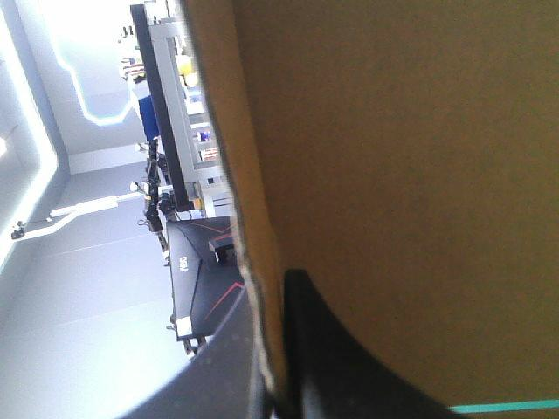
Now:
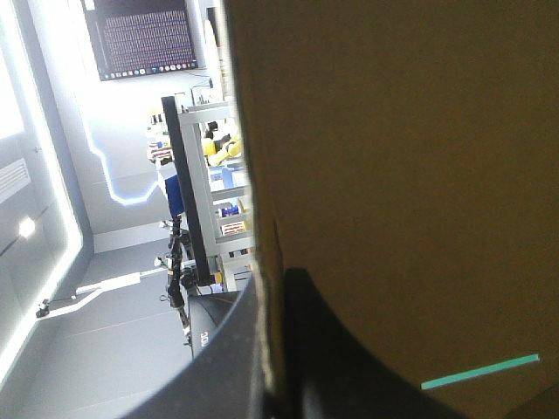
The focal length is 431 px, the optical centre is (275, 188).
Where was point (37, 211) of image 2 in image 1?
[6, 129]
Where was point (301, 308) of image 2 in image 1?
on the gripper
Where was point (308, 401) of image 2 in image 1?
on the gripper
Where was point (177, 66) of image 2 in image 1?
out of view
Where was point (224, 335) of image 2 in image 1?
on the gripper
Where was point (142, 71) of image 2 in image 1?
out of view
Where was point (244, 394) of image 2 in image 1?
on the gripper
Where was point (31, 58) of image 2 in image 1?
out of view
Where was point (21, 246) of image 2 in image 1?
out of view
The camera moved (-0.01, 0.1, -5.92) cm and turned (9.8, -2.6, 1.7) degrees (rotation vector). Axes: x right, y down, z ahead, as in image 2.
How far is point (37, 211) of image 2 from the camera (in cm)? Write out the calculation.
Match in image 1: (6, 129)
Lens distortion: small
Without the rotation = (6, 129) rotated by (-9.8, 2.6, -1.7) degrees = (34, 211)
Disparity in x = 34 − 37 = -3 px, too small to triangulate
Estimated depth ≈ 418.1 cm
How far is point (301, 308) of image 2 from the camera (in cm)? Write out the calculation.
Match in image 1: it moves with the camera, so can't triangulate
Estimated depth ≈ 9.3 cm
